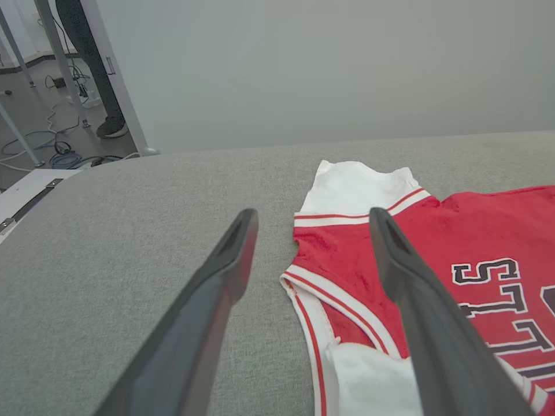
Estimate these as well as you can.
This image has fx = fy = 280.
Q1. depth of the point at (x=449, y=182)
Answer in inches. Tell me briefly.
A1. Looking through the camera, the point at (x=449, y=182) is about 14 inches away.

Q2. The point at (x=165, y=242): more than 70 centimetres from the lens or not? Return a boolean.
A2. false

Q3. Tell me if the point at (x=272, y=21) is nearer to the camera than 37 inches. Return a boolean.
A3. true

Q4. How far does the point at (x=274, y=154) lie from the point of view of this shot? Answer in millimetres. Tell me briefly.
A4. Measured from the camera, the point at (x=274, y=154) is 441 millimetres away.

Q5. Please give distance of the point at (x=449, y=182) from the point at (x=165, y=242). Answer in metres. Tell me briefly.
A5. Measured in 3D, the distance from the point at (x=449, y=182) to the point at (x=165, y=242) is 0.35 metres.

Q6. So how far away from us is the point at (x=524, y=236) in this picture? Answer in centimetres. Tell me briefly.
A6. Along the camera's viewing axis, the point at (x=524, y=236) is 27 centimetres out.

